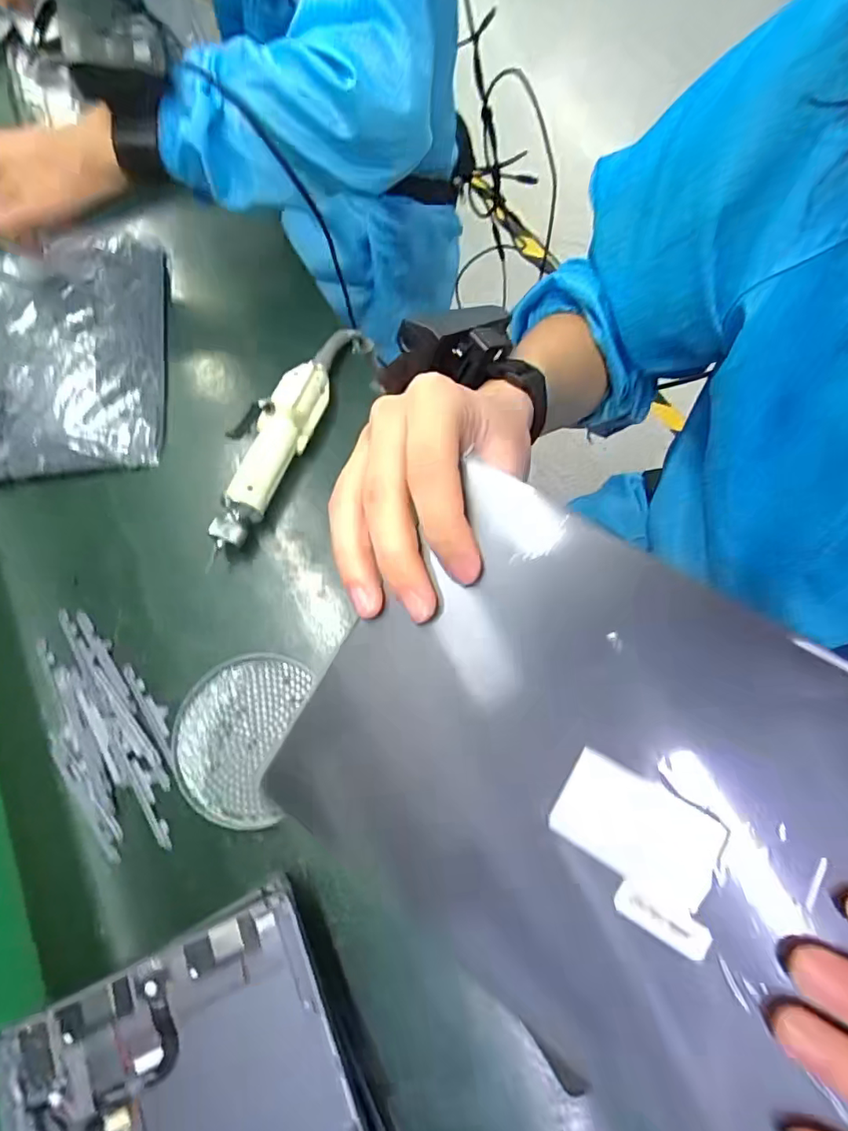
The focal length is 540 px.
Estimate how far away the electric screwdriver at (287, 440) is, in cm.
48.1
